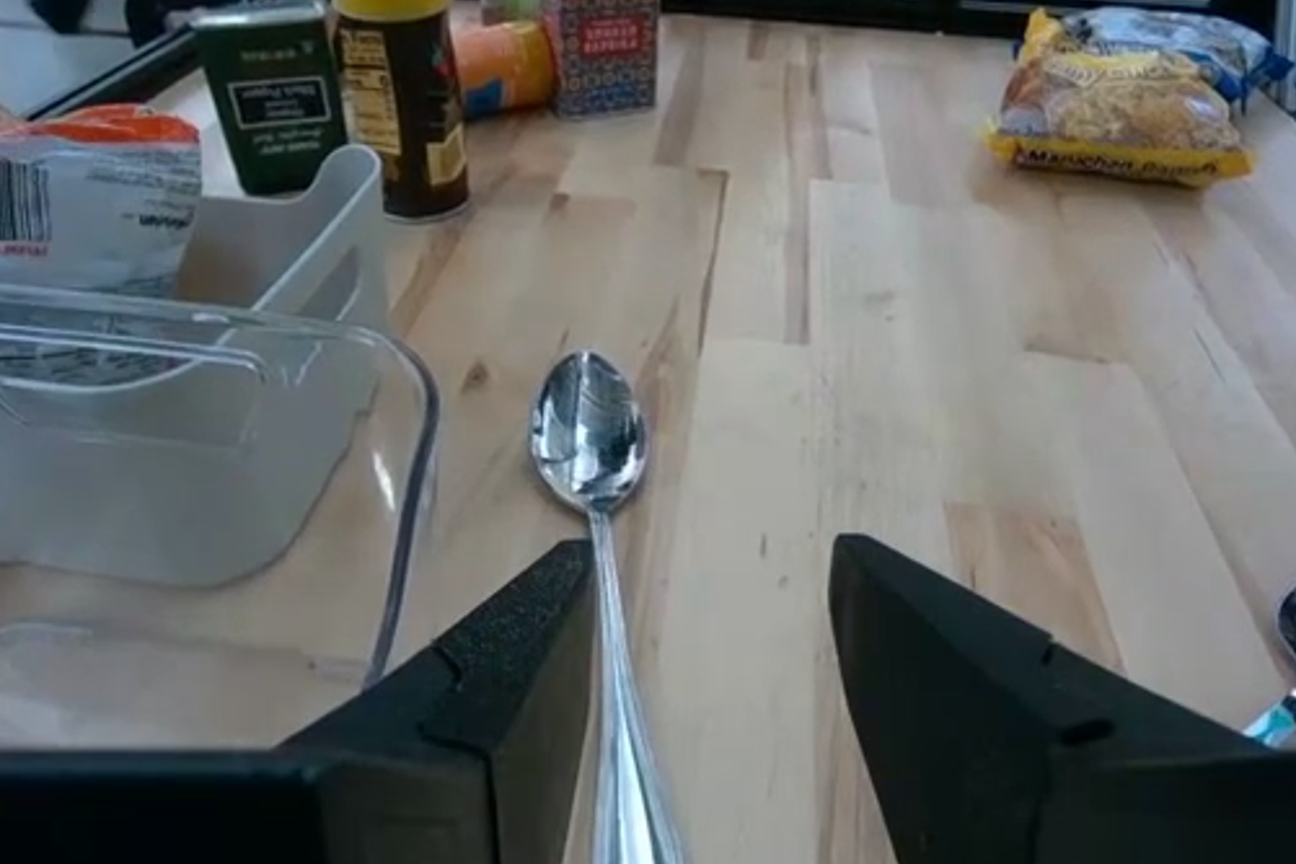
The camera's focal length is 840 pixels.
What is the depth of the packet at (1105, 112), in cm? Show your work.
Real size ≈ 12.5 cm
Edges: (1009, 83), (1245, 154)
Apparent size = √((1245 − 1009)² + (154 − 83)²) = 246 px
Distance = focal length × real size / apparent size = 840 × 12.5 / 246 = 42.7 cm
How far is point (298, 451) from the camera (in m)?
0.250
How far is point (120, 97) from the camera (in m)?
0.496
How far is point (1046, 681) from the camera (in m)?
0.067
